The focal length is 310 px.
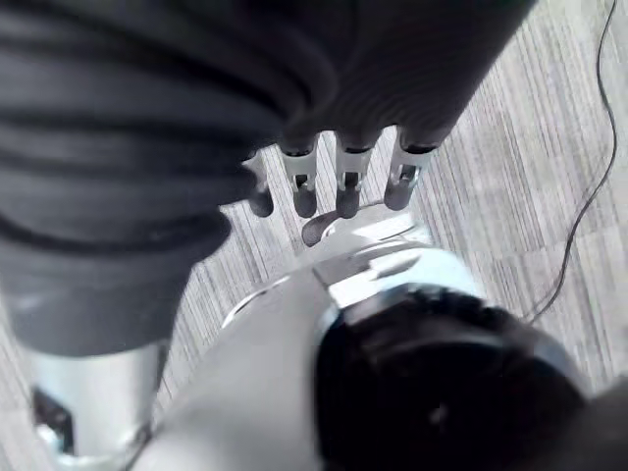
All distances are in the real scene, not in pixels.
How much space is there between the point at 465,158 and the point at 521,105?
0.115 meters

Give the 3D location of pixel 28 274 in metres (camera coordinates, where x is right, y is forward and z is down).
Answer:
(-0.048, 0.055, 0.004)

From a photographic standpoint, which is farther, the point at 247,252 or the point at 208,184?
the point at 247,252

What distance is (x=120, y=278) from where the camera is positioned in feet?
0.188

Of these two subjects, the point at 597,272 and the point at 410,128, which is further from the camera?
the point at 597,272

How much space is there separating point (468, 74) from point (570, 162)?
2.049ft

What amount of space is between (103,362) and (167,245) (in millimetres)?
28

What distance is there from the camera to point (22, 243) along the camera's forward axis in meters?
0.054

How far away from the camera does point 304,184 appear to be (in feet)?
0.514

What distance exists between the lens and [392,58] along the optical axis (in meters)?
0.066

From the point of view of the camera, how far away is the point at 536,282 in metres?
0.575

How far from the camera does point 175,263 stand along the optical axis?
63mm

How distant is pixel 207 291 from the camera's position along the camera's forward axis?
2.251 ft

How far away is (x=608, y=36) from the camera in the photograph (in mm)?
485

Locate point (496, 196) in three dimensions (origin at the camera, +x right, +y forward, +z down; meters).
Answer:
(0.348, 0.549, -0.095)

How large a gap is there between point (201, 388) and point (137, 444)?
2.1 centimetres

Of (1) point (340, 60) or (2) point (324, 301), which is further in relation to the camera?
(2) point (324, 301)

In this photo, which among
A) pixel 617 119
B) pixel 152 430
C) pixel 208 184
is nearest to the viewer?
pixel 208 184

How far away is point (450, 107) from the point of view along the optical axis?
8.7 centimetres

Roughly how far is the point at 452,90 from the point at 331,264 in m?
0.082

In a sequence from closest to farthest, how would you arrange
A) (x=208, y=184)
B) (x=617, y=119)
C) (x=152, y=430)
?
(x=208, y=184) < (x=152, y=430) < (x=617, y=119)

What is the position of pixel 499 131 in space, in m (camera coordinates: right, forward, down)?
(0.341, 0.527, -0.201)

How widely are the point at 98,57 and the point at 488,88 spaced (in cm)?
63.2
